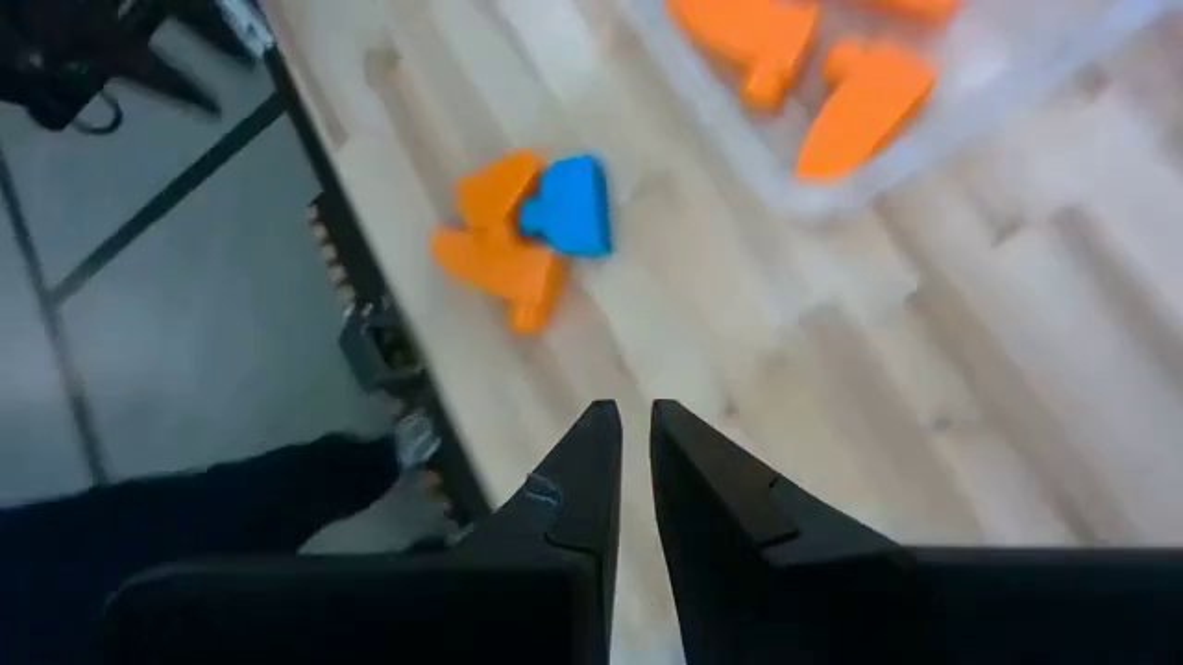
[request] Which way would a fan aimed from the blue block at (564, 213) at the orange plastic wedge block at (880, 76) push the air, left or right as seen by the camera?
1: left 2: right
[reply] 2
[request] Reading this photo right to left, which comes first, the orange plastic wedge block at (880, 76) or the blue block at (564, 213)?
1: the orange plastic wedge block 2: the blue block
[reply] 1
